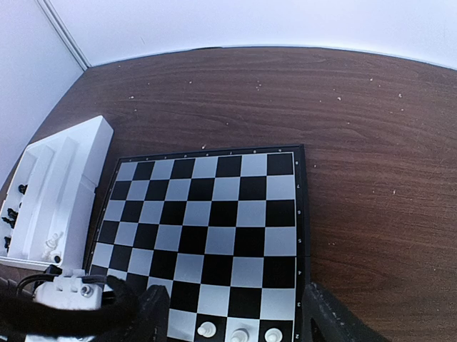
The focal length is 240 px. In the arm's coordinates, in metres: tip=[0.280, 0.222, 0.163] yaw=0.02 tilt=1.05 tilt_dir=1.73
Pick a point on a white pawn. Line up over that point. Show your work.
White pawn: pixel (207, 329)
Spot straight below the gripper: (270, 308)
Offset right in the image: about -0.061 m
Offset up in the image: about -0.020 m
Image right, in the arm's axes = (cos(yaw), sin(yaw)) = (cos(0.02), sin(0.02)) = (1.000, 0.020)
Image up, in the arm's axes = (-sin(yaw), cos(yaw)) = (-0.020, 1.000)
Move = offset right * image right + offset up * image up = -0.061 * (1.000, 0.020) + (-0.020) * (-0.020, 1.000) = (-0.061, -0.021) m
Target = tip + move = (0.280, 0.222) + (-0.061, -0.021) = (0.219, 0.201) m
Distance to move = sqrt((-0.061)^2 + (-0.021)^2) = 0.065 m
Lined up before the move (within 0.02 m)? 0.065 >= 0.02, so no
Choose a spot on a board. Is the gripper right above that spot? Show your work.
Board: pixel (207, 224)
Spot straight below the gripper: (270, 308)
Offset right in the image: about -0.065 m
Offset up in the image: about 0.094 m
Image right, in the arm's axes = (cos(yaw), sin(yaw)) = (cos(0.02), sin(0.02)) = (1.000, 0.020)
Image up, in the arm's axes = (-sin(yaw), cos(yaw)) = (-0.020, 1.000)
Move = offset right * image right + offset up * image up = -0.065 * (1.000, 0.020) + 0.094 * (-0.020, 1.000) = (-0.067, 0.093) m
Target = tip + move = (0.280, 0.222) + (-0.067, 0.093) = (0.213, 0.315) m
Distance to move = sqrt((-0.067)^2 + 0.093^2) = 0.115 m
Lined up (within 0.02 m)? 0.115 >= 0.02, so no
